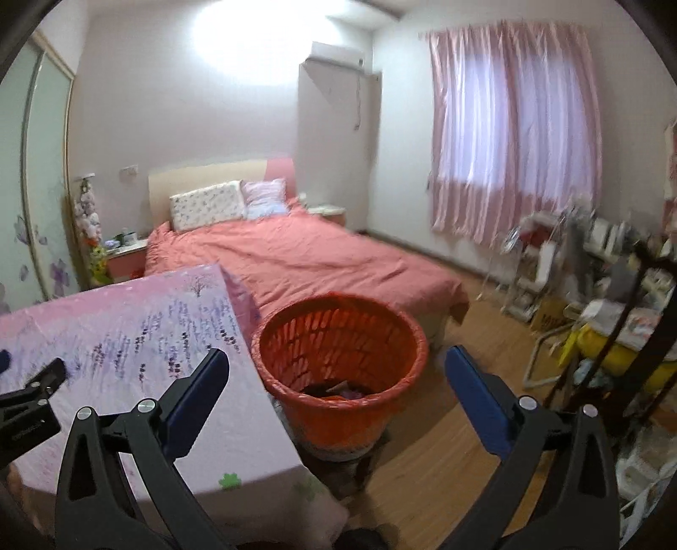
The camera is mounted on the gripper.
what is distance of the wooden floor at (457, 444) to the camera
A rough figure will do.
32 inches, roughly.
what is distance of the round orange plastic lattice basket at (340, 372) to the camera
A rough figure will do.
23 inches, roughly.
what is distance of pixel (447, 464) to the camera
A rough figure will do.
29 inches, roughly.
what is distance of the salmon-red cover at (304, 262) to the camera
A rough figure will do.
54 inches, roughly.
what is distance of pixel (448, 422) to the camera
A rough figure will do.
37 inches, roughly.
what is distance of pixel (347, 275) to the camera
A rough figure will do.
49 inches, roughly.
